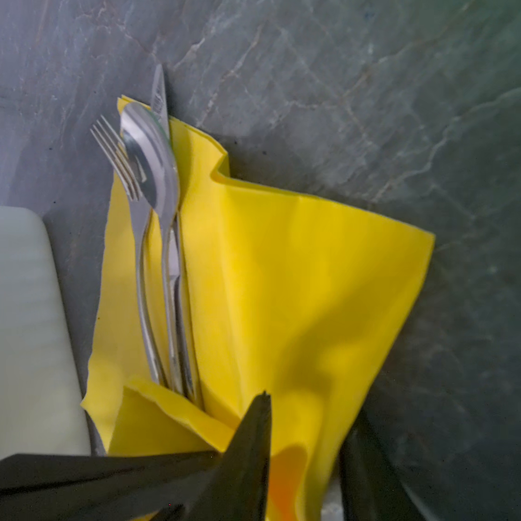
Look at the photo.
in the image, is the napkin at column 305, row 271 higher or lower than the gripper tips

The napkin at column 305, row 271 is higher in the image.

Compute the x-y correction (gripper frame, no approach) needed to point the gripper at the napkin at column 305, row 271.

Go 0.1 cm to the right and 3.4 cm up.

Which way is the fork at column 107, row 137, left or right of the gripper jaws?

Should be left.

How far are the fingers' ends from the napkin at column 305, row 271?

I'd put it at 3.9 cm.

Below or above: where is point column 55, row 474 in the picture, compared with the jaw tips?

In the picture, point column 55, row 474 is below the jaw tips.

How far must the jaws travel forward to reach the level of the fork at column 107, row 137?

13.2 cm from the fingertips.

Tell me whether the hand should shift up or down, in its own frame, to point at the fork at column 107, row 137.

In the gripper's frame, the vertical direction toward the fork at column 107, row 137 is up.

